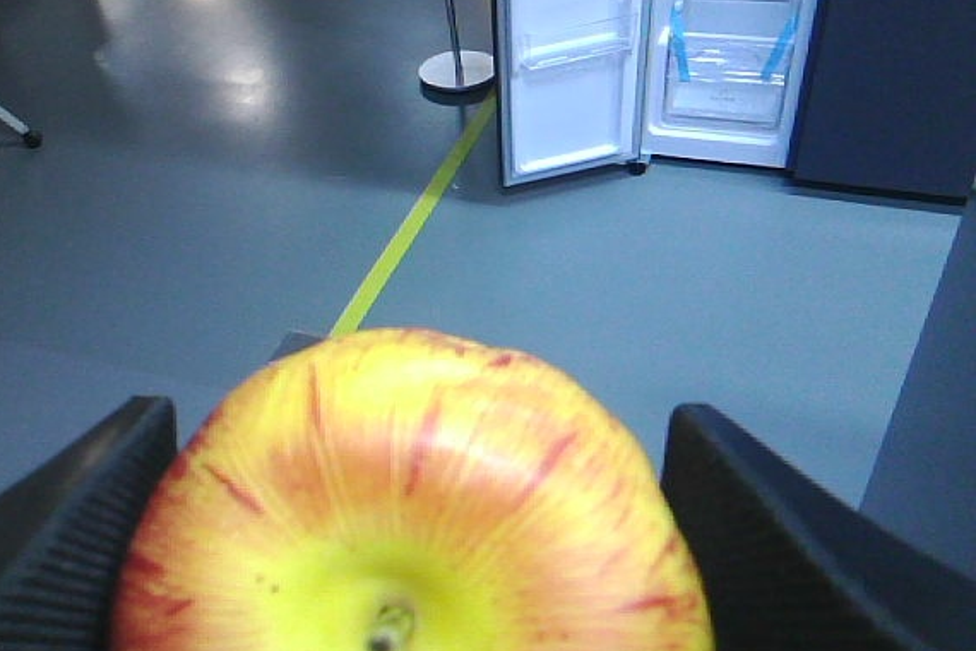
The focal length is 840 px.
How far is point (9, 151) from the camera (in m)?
2.744
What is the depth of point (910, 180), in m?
2.040
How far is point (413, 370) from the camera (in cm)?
9.8
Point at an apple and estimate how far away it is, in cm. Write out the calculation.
Pixel: (411, 526)
Endpoints: (148, 507), (666, 507)
Size in the image = 666 - 148 = 518 px
Physical size ≈ 5.8 cm
Distance from the camera = focal length × physical size / size in the image = 840 × 5.8 / 518 = 9.4 cm
